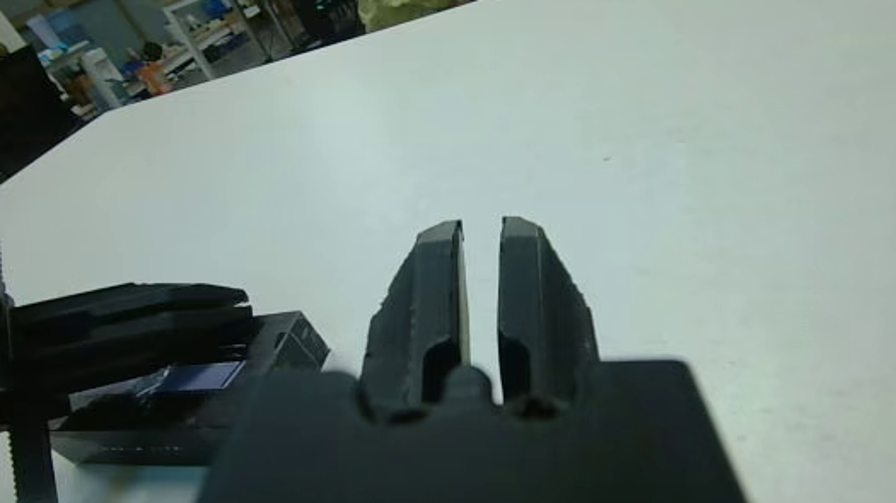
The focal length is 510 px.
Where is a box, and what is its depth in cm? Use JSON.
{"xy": [169, 416], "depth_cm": 18.9}
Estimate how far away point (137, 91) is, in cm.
370.0
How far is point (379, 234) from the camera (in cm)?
28.5
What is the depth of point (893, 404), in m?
0.135
